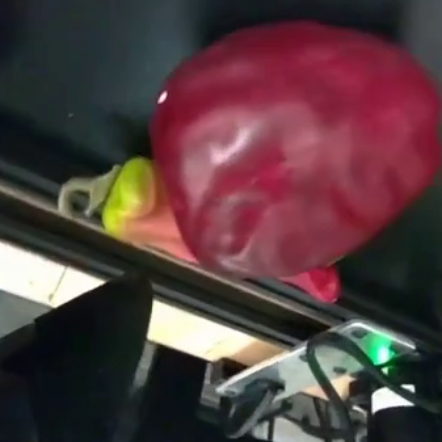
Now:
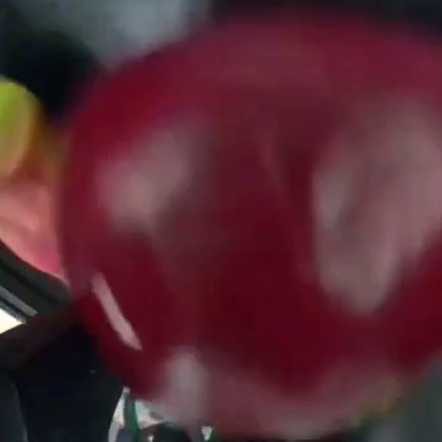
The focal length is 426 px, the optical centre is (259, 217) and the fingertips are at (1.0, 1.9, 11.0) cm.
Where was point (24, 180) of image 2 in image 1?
[159, 207]
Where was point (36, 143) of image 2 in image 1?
[158, 185]
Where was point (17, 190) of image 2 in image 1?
[159, 214]
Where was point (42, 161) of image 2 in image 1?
[163, 193]
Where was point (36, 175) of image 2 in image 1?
[162, 202]
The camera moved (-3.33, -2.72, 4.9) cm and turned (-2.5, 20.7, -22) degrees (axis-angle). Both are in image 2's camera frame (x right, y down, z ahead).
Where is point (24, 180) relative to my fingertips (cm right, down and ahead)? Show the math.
In image 1: (159, 207)
Lens distortion: small
Corrected for the turn = (159, 207) rotated by (2.5, -20.7, 22) degrees = (-6, 109)
Shift in y = 109 - 180 = -71 px
Pixels from centre = 109 - 217 = -108 px
Depth = (focal length × move down - pixels from centre × move ahead) / shift = (426 × (-2.72) - (-108) × 4.9) / (-71) = (-1158.72 - (-529.2)) / (-71) = -629.52 / (-71) = 8.9 cm
Right of the camera = (x - centre x) × depth / focal length = (24 - 259) × 8.9 / 426 = -4.9 cm
Down from the camera = (y - centre y) × depth / focal length = (180 - 217) × 8.9 / 426 = -0.8 cm
Offset = (right, down, depth) - fingertips = (-4.9, -0.8, 8.9) - (1.0, 1.9, 11.0) = (-5.9, -2.7, -2.1) cm
If I closed now, would that point be between the fingertips? no
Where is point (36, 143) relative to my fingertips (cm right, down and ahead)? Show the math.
In image 1: (158, 185)
Lens distortion: small
Corrected for the turn = (158, 185) rotated by (2.5, -20.7, 22) degrees = (3, 85)
Shift in y = 85 - 143 = -58 px
Pixels from centre = 85 - 217 = -132 px
Depth = (focal length × move down - pixels from centre × move ahead) / shift = (426 × (-2.72) - (-132) × 4.9) / (-58) = (-1158.72 - (-646.8)) / (-58) = -511.92 / (-58) = 8.8 cm
Right of the camera = (x - centre x) × depth / focal length = (36 - 259) × 8.8 / 426 = -4.6 cm
Down from the camera = (y - centre y) × depth / focal length = (143 - 217) × 8.8 / 426 = -1.5 cm
Offset = (right, down, depth) - fingertips = (-4.6, -1.5, 8.8) - (1.0, 1.9, 11.0) = (-5.6, -3.4, -2.2) cm
If I closed now, would that point be between the fingertips? no
